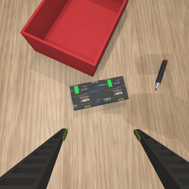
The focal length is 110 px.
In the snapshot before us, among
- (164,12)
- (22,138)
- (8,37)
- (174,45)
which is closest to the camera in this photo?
(22,138)

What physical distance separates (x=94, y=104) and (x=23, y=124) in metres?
0.19

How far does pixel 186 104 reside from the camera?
0.32 metres

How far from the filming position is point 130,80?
0.32 m

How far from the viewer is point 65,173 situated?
259 millimetres

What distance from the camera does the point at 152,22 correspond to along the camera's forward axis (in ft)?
1.19

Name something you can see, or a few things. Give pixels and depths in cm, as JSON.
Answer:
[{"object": "marker", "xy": [161, 73], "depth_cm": 31.4}, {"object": "bin", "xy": [74, 30], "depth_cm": 32.9}, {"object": "box", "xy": [98, 92], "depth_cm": 28.0}]

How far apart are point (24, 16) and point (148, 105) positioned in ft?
1.52

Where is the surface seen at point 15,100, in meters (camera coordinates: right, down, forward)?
(-0.209, 0.017, 0.280)

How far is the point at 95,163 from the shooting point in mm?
268

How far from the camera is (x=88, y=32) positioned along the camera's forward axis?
33.2 centimetres

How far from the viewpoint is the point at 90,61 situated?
240 millimetres

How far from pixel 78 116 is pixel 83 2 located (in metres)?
0.37

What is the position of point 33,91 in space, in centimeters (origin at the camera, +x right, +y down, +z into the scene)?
(-16.6, -0.8, 28.8)

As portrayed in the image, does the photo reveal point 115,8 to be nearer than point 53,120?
No

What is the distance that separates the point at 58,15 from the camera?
33.3cm

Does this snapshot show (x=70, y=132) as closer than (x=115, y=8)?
Yes

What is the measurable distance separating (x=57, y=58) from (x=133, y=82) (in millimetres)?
230
